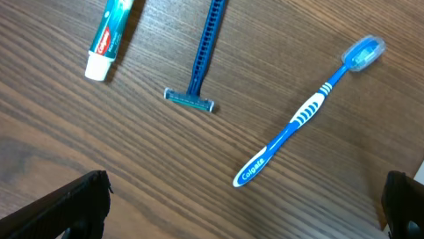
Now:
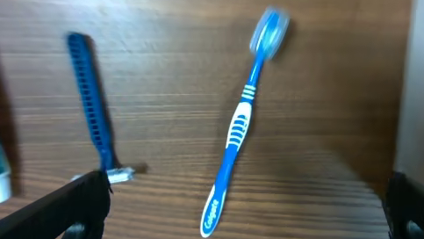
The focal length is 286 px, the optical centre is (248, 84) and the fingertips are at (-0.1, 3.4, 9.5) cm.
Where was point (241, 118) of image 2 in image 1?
[314, 105]
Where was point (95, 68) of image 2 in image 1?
[222, 15]
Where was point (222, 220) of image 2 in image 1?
[254, 179]
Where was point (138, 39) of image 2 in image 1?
[264, 10]
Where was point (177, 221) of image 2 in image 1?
[218, 164]
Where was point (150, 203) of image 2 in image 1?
[205, 139]
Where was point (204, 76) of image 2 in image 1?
[298, 61]
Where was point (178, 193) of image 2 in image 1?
[231, 142]
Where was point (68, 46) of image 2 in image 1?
out of view
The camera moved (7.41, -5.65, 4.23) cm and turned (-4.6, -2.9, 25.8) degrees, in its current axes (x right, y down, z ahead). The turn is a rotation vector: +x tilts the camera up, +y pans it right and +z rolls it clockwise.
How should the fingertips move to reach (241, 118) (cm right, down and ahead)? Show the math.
Same point in image 1: (314, 105)
Lens distortion: small
Without the rotation = (314, 105) rotated by (4.6, 2.9, -25.8) degrees = (327, 48)
Shift in x = 327 - 241 = 86 px
Pixels from centre = 327 - 248 = 79 px
Depth = (focal length · move right - pixels from centre · move ahead) / shift = (286 · 7.41 - 79 · 4.23) / 86 = (2119.26 - 334.17) / 86 = 1785.09 / 86 = 20.8 cm
Right of the camera = (x - centre x) · depth / focal length = (241 - 248) · 20.8 / 286 = -0.5 cm
Down from the camera = (y - centre y) · depth / focal length = (118 - 84) · 20.8 / 286 = 2.5 cm
From the fingertips = (right, down, depth) - fingertips = (-0.5, 2.5, 20.8) - (-0.1, 3.4, 9.5) = (-0.4, -0.9, 11.3) cm
Between the fingers? no
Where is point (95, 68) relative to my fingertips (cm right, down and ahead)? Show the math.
Same point in image 1: (222, 15)
Lens distortion: small
Without the rotation = (222, 15) rotated by (4.6, 2.9, -25.8) degrees = (203, 7)
Shift in x = 203 - 95 = 108 px
Pixels from centre = 203 - 248 = -45 px
Depth = (focal length · move right - pixels from centre · move ahead) / shift = (286 · 7.41 - (-45) · 4.23) / 108 = (2119.26 - (-190.35)) / 108 = 2309.61 / 108 = 21.4 cm
Right of the camera = (x - centre x) · depth / focal length = (95 - 248) · 21.4 / 286 = -11.4 cm
Down from the camera = (y - centre y) · depth / focal length = (68 - 84) · 21.4 / 286 = -1.2 cm
From the fingertips = (right, down, depth) - fingertips = (-11.4, -1.2, 21.4) - (-0.1, 3.4, 9.5) = (-11.3, -4.6, 11.9) cm
Between the fingers? no
